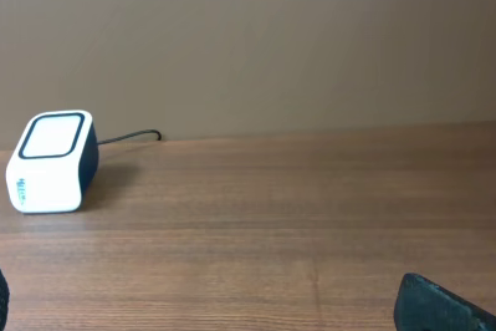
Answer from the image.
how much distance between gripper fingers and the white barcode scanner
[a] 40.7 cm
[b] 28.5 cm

a

